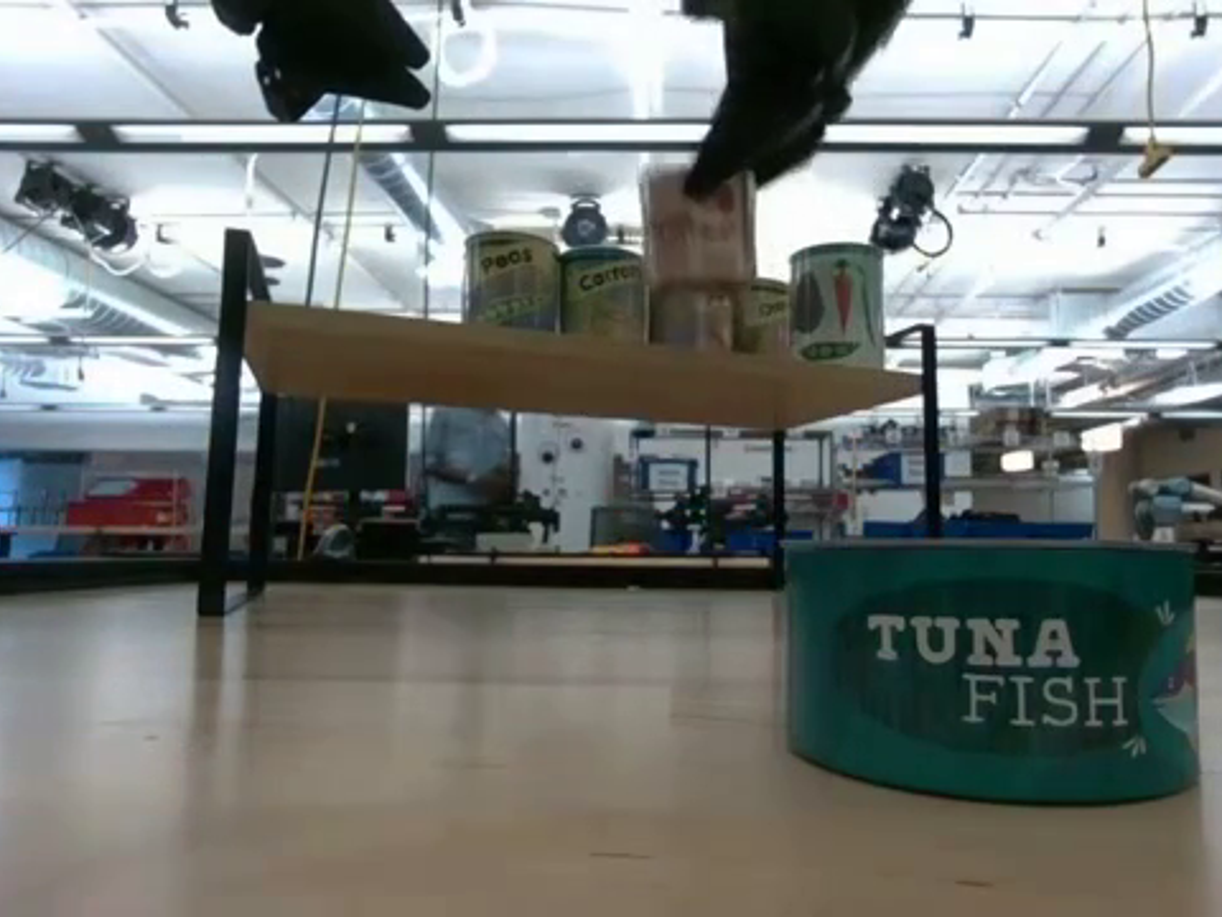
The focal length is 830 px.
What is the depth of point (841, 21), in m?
0.357
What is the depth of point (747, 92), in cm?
41.3
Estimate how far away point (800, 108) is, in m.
0.402
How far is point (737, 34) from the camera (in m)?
0.389
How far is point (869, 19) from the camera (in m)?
0.423
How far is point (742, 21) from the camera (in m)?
0.467
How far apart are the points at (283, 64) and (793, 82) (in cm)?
25.9
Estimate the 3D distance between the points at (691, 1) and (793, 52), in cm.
11.0
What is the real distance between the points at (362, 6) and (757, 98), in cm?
19.1
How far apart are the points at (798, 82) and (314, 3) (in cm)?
22.4
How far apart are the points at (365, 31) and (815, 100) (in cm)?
21.3
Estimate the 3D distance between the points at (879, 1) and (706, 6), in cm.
9.7
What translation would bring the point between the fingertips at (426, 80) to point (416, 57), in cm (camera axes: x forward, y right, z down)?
-2.1, 0.1, -0.2
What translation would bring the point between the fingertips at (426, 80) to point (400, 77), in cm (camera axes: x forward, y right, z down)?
1.4, -1.7, -0.8
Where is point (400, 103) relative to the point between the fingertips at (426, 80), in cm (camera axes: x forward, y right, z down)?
1.4, -1.8, 0.5
